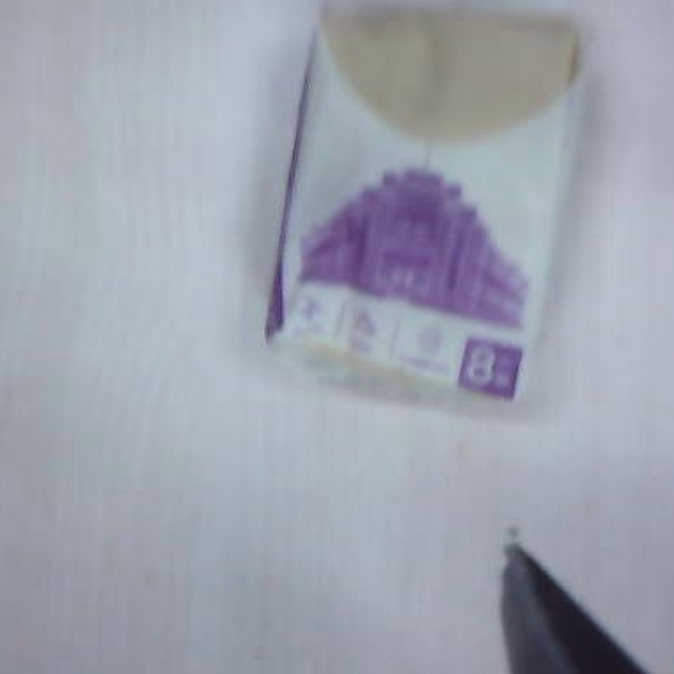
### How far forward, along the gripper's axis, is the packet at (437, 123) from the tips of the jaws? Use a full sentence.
The forward offset of the packet at (437, 123) from the gripper's fingertips along the approach axis is 0.081m.

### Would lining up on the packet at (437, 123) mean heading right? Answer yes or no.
yes

